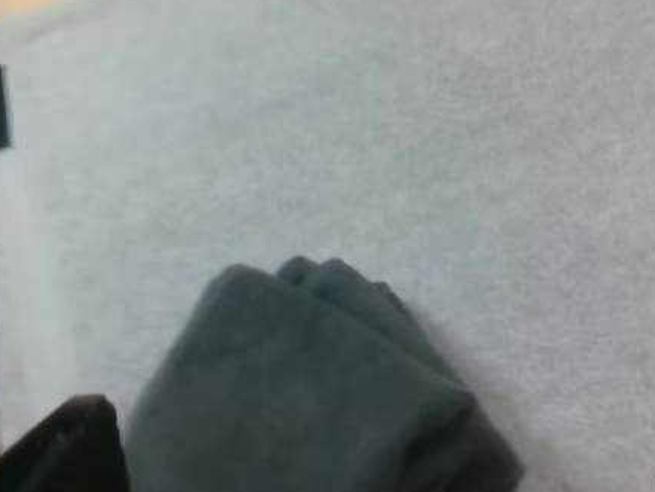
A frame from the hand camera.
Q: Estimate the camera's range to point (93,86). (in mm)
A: 599 millimeters
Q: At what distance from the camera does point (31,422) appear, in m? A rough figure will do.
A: 0.50 meters
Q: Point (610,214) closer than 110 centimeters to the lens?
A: Yes
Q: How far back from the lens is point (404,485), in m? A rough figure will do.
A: 0.39 meters
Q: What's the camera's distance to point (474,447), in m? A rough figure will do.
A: 0.39 meters
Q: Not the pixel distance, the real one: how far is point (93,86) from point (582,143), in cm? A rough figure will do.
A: 31 centimeters
